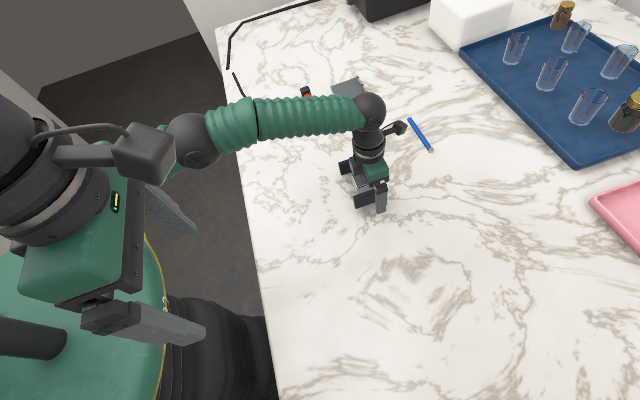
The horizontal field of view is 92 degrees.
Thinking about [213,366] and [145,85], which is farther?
[145,85]

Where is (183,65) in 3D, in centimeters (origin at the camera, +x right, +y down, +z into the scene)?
(-135.4, -133.4, 308.8)

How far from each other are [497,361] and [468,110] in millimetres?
709

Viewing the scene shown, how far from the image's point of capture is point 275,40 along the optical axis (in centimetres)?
141.0

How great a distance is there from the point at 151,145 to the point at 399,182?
0.786 meters

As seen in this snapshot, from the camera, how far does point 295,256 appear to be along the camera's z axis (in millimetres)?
822

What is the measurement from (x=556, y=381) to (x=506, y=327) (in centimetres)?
11.3

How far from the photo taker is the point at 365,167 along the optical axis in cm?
66.5

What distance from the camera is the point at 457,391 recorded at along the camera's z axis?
0.605m

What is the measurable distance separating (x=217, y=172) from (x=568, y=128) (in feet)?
6.445

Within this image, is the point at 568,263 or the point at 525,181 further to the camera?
the point at 525,181

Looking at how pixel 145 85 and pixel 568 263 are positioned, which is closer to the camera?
pixel 568 263

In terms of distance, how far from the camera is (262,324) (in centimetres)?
103.3

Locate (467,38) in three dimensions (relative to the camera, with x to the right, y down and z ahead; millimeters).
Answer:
(512, -560, 1080)

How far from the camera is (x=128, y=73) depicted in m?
3.210

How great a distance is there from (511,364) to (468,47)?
3.298 feet

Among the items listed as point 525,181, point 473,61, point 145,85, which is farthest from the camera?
point 145,85

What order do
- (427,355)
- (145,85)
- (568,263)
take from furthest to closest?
(145,85) → (568,263) → (427,355)

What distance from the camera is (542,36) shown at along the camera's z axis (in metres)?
1.083

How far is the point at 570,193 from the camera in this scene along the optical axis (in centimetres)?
77.2

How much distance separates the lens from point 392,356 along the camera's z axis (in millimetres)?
657

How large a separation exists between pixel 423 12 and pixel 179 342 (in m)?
1.485

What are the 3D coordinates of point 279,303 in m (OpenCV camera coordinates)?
(-0.099, 0.254, 0.764)
